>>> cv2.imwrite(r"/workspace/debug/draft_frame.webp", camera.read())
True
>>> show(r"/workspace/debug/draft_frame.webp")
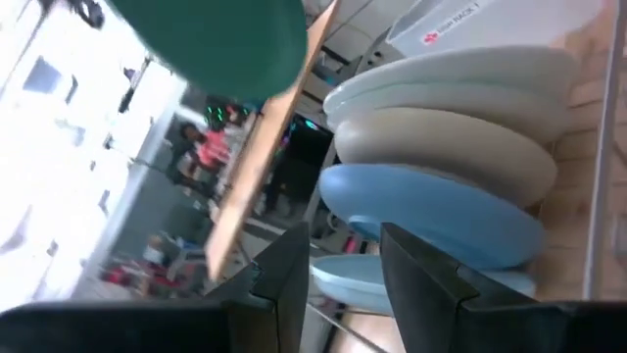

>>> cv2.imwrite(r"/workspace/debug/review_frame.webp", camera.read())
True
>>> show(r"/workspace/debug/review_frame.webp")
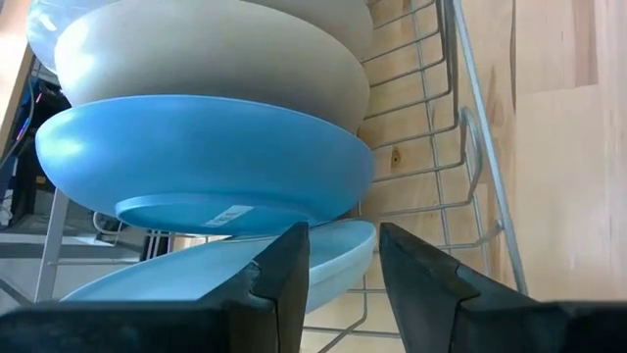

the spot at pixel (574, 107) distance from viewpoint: 0.2 m.
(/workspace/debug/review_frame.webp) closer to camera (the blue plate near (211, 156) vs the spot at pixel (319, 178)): The blue plate near (211, 156).
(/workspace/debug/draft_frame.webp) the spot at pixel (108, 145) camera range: 3.6 m.
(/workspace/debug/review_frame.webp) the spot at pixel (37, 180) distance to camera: 1.7 m.
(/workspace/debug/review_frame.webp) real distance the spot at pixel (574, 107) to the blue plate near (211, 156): 0.2 m.
